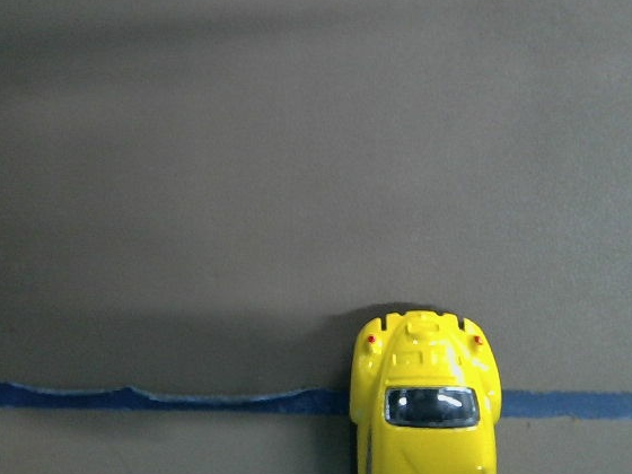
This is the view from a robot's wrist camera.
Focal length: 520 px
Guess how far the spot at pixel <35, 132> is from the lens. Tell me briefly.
18.1 centimetres, roughly.
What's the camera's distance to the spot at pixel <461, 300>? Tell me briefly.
The depth is 17.7 centimetres.
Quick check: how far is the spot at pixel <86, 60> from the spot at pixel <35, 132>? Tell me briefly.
Approximately 3.1 centimetres.
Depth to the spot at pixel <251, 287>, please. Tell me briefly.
The depth is 18.2 centimetres.
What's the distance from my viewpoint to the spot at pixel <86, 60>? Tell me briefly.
Roughly 17.7 centimetres.
